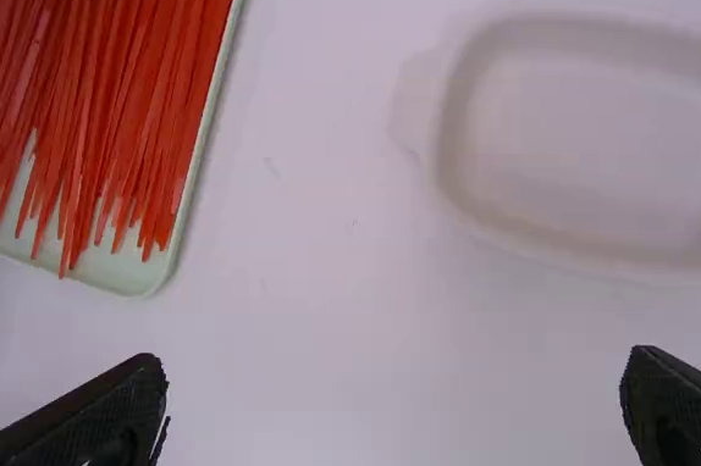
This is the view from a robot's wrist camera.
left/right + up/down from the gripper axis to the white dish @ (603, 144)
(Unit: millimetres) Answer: right by 131, then down by 25
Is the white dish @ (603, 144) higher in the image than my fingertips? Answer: yes
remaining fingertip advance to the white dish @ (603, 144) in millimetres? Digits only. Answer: 215
